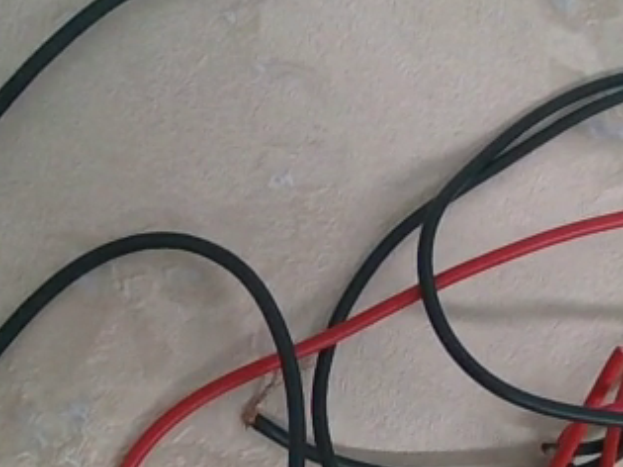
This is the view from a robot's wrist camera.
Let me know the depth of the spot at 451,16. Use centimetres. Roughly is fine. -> 18 centimetres
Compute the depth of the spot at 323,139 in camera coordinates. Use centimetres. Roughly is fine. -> 17 centimetres
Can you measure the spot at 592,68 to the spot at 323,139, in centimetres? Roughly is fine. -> 8 centimetres
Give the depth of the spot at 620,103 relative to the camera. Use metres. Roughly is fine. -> 0.20 metres
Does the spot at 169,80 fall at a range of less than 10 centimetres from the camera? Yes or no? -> no
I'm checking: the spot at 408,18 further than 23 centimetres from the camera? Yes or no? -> no
